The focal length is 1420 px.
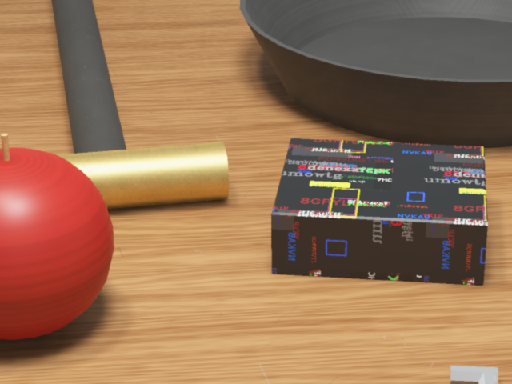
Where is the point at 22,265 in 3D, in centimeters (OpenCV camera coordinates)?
(-8.5, 2.6, 51.4)

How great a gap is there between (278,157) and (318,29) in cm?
16.7

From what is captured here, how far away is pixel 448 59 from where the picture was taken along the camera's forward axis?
0.814m

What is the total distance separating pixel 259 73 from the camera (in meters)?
0.808

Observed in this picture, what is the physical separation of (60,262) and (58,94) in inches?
10.84

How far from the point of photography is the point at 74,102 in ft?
2.342

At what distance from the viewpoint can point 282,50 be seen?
0.721 meters

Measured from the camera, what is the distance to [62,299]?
0.526 metres

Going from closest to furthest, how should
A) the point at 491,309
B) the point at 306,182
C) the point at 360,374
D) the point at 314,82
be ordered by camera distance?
the point at 360,374 → the point at 491,309 → the point at 306,182 → the point at 314,82

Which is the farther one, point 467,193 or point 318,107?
point 318,107

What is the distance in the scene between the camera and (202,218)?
2.119 ft

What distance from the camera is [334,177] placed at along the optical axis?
2.018ft

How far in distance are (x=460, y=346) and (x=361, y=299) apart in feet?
0.167

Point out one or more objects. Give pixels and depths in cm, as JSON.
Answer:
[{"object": "box", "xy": [381, 212], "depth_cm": 58.5}]

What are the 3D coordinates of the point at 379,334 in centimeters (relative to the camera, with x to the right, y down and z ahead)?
(4.8, 5.6, 55.5)

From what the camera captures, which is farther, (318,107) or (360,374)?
(318,107)

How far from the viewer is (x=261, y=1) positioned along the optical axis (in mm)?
810

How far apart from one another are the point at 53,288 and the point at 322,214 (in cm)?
12.2
